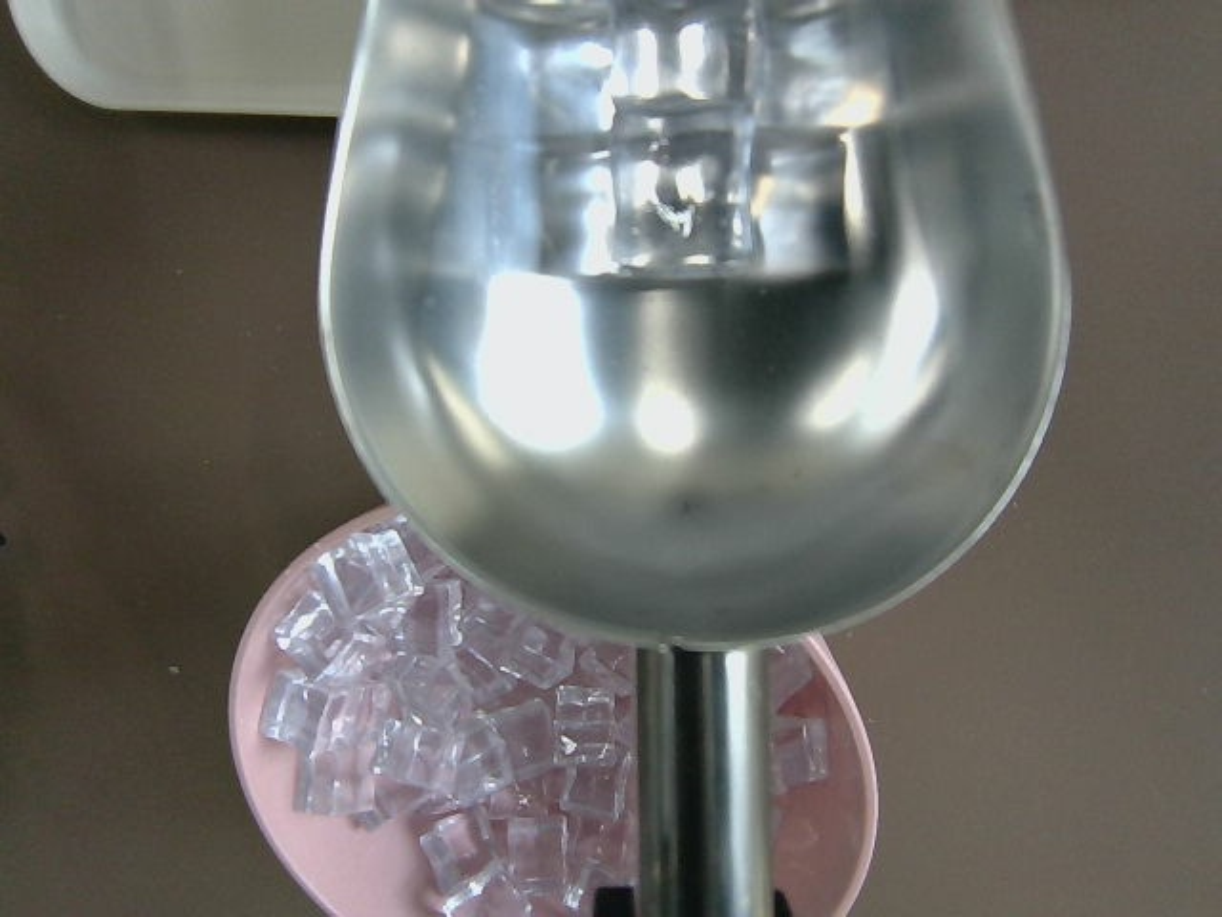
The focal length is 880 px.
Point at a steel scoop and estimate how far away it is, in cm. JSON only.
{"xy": [697, 297], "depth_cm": 14.1}
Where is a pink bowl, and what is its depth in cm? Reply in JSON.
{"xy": [363, 874], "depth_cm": 30.1}
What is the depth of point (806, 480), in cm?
13.6
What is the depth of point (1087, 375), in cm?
28.6
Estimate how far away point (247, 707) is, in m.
0.267
